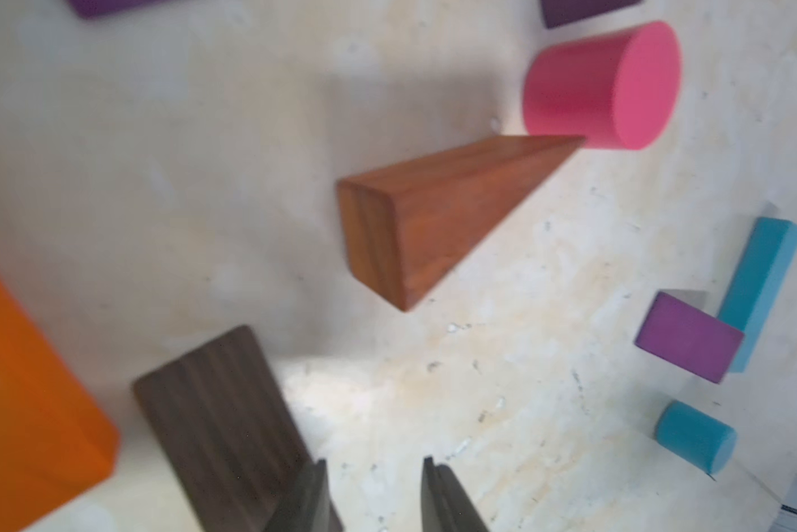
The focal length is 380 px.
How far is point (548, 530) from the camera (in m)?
0.206
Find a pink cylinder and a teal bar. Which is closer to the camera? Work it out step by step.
Pink cylinder: pixel (601, 85), depth ≈ 10.0 cm
Teal bar: pixel (775, 236), depth ≈ 22.1 cm
Comparison: 10.0 < 22.1
Answer: pink cylinder
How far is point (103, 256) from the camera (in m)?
0.080
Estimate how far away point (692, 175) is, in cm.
18.0
